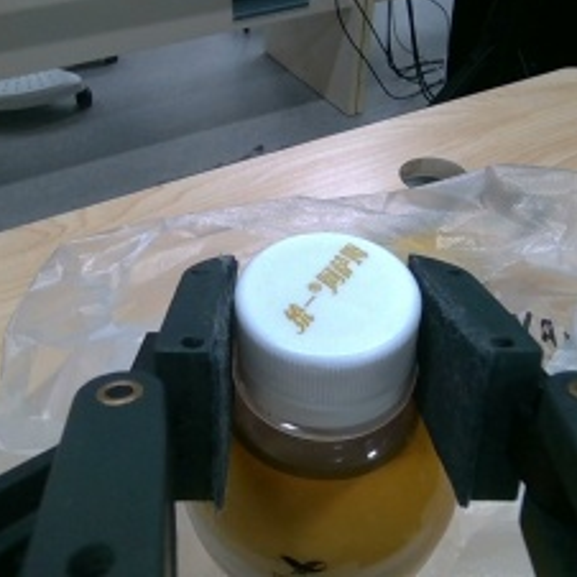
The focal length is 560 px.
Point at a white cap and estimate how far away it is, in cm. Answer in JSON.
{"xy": [312, 379], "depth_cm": 7.1}
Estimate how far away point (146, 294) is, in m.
0.233
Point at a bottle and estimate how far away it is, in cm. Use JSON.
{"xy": [340, 496], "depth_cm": 8.1}
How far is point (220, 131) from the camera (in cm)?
164.2
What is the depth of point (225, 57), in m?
2.036
